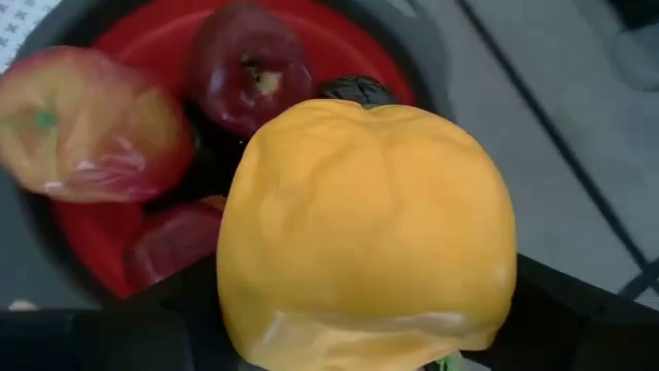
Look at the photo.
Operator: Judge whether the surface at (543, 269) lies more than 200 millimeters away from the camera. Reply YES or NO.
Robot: NO
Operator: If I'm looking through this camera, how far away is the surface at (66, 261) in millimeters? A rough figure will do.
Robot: It's about 131 millimeters away.
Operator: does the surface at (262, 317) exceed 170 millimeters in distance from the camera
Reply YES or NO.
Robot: NO
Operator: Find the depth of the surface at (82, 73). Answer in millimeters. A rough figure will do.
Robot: Depth: 110 millimeters.
